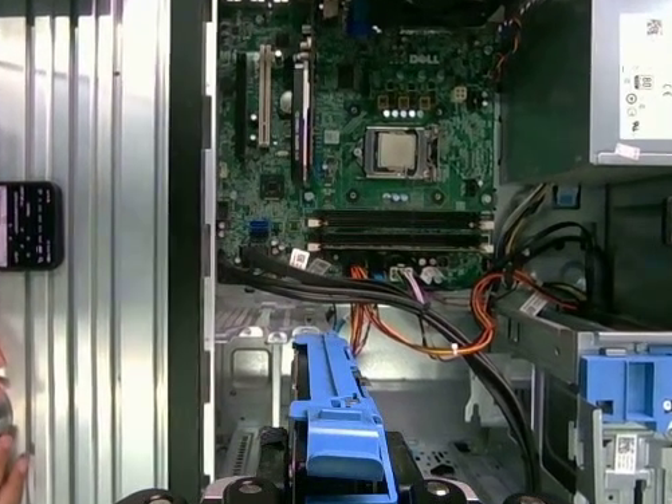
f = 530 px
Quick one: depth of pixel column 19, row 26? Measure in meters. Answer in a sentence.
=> From where the picture was taken, pixel column 19, row 26 is about 0.457 meters away.
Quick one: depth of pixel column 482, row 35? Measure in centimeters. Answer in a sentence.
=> Measured from the camera, pixel column 482, row 35 is 46.9 centimeters away.
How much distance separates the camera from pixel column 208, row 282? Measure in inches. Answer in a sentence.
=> In camera coordinates, pixel column 208, row 282 has a depth of 12.3 inches.
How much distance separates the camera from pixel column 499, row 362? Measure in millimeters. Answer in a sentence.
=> Looking through the camera, pixel column 499, row 362 is about 438 millimeters away.
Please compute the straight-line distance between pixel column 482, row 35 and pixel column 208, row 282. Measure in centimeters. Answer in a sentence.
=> Measured point to point, pixel column 482, row 35 and pixel column 208, row 282 are 33.1 centimeters apart.
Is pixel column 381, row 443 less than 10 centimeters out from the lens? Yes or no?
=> no
